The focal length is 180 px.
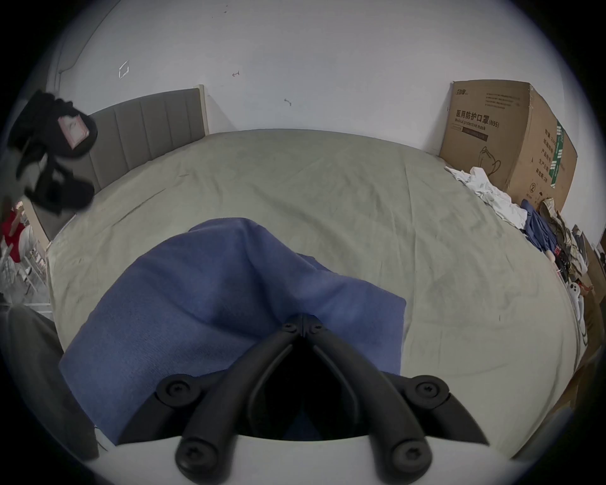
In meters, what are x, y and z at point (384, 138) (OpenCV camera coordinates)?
(0.464, -0.594, 0.840)

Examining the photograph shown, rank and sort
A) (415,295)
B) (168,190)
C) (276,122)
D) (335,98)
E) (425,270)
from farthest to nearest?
(276,122)
(335,98)
(168,190)
(425,270)
(415,295)

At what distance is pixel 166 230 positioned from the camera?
0.659 feet

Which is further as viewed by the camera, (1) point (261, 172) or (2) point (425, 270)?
(1) point (261, 172)

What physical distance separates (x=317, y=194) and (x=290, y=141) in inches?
17.45

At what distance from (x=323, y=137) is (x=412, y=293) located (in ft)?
2.38

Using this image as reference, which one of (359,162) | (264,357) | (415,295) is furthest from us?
(359,162)

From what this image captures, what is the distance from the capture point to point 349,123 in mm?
838

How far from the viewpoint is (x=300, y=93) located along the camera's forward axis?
77.6cm

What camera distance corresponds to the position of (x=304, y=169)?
35.4 centimetres

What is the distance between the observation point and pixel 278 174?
12.90 inches

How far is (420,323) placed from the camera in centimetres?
12.2

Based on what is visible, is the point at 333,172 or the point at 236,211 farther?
the point at 333,172

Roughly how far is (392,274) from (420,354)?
0.08 m

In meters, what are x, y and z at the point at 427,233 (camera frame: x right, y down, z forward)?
(0.172, -0.014, 0.211)

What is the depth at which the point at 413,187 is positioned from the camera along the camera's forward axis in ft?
1.07

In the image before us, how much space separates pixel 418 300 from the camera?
0.14 meters

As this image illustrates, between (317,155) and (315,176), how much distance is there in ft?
0.51

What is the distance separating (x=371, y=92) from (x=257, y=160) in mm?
816

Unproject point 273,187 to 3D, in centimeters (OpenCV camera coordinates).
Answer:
(-4.8, -9.1, 28.4)

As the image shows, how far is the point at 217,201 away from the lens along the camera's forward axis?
0.25 m

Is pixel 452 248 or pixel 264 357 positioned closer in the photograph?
pixel 264 357

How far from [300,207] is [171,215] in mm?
198
